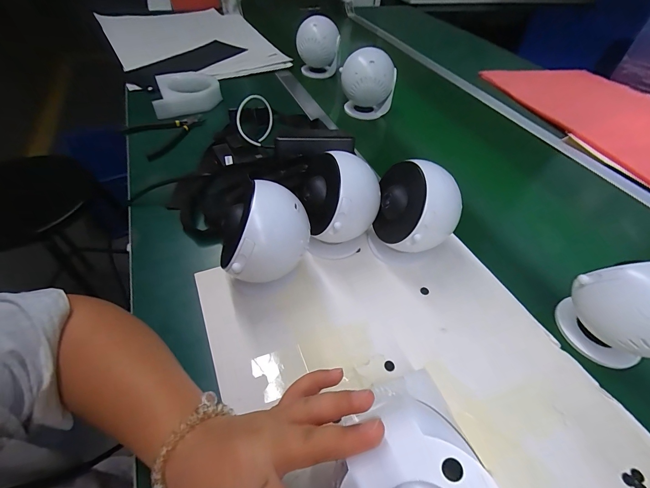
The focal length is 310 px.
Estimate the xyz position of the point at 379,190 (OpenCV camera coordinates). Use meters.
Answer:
(0.064, -0.063, 0.371)

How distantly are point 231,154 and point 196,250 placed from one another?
170 millimetres

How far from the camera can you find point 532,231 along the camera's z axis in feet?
3.980

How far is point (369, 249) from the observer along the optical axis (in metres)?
0.424

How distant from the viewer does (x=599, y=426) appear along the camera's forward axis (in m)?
0.292

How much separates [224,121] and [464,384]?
57.1cm

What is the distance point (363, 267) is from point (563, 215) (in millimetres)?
1086

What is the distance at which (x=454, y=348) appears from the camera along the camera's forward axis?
336 millimetres

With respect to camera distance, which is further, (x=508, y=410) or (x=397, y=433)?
(x=508, y=410)

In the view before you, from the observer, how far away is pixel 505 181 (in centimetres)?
146.6

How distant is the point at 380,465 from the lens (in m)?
0.163

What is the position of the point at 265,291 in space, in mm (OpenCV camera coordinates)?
(-70, 56, 370)

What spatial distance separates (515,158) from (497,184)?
5.66 inches

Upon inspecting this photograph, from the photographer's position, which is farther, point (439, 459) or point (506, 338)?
point (506, 338)

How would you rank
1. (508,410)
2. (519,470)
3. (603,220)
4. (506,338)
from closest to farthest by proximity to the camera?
(519,470) → (508,410) → (506,338) → (603,220)

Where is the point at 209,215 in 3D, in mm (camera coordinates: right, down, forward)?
(-165, -41, 449)

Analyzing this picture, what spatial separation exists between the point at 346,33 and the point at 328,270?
47.28 inches

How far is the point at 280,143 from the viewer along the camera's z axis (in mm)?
487

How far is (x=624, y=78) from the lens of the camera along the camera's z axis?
2.916ft

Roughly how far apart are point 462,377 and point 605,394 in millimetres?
137

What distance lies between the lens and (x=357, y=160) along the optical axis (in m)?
0.363

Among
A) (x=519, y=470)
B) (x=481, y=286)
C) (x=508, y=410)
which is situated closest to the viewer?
(x=519, y=470)
